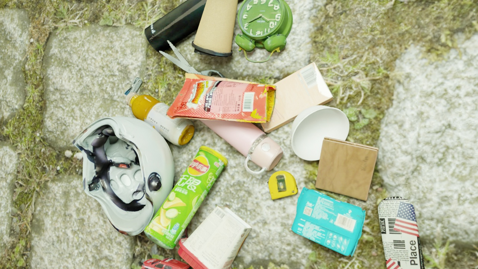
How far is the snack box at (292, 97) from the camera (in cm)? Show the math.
Edge pixels: (260, 124), (328, 88)
True span across the line of sight: about 16.2 cm
Apparent span = sqrt((328 - 260)^2 + (124 - 88)^2) = 77 px
Focal length: about 340 px
Depth = focal length * true span / apparent span = 340 * 16.2 / 77 = 71.5 cm
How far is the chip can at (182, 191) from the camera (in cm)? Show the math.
Edge pixels: (217, 151), (156, 244)
True span across the line of sight: about 23.3 cm
Apparent span = sqrt((217 - 156)^2 + (244 - 151)^2) = 111 px
Depth = focal length * true span / apparent span = 340 * 23.3 / 111 = 71.4 cm
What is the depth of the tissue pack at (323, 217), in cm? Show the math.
Edge pixels: (296, 209), (361, 234)
True span across the line of sight: about 13.5 cm
Apparent span = sqrt((361 - 296)^2 + (234 - 209)^2) = 70 px
Depth = focal length * true span / apparent span = 340 * 13.5 / 70 = 65.6 cm
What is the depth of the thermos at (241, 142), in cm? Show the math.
Edge pixels: (206, 119), (256, 174)
True span across the line of sight: about 16.0 cm
Apparent span = sqrt((256 - 206)^2 + (174 - 119)^2) = 74 px
Depth = focal length * true span / apparent span = 340 * 16.0 / 74 = 73.5 cm
